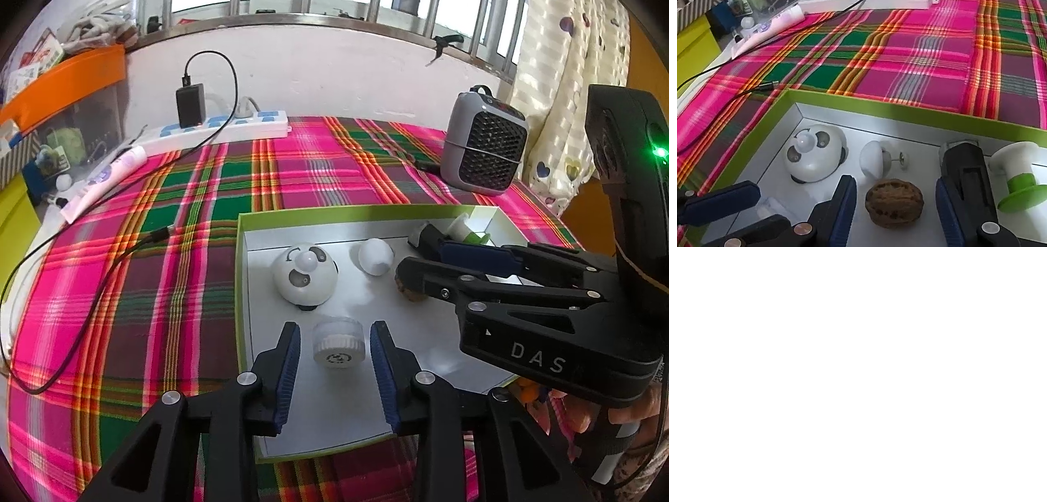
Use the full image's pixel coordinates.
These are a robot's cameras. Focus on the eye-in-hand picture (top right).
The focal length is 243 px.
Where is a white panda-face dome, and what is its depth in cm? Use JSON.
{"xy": [815, 158], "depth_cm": 15.8}
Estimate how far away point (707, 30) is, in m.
0.350
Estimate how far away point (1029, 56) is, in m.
0.228
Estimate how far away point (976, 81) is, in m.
0.211
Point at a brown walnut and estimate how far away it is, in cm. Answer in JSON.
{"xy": [894, 202], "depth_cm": 12.1}
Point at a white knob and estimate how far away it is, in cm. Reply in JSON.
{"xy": [873, 158], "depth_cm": 14.5}
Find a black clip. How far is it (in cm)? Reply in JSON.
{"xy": [962, 168], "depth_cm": 13.0}
